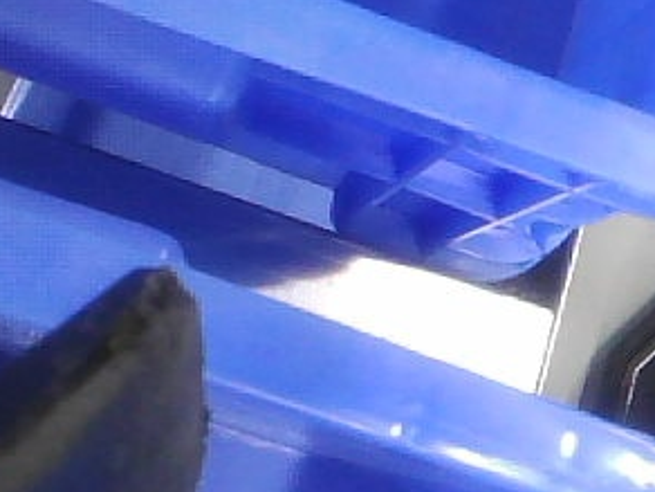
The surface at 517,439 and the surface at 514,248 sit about 129 millimetres from each other.
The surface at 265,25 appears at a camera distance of 178 millimetres.
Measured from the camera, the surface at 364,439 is 175 millimetres away.
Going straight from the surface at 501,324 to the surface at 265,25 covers 174 millimetres.
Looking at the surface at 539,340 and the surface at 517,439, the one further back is the surface at 539,340.
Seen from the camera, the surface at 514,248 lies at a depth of 301 millimetres.
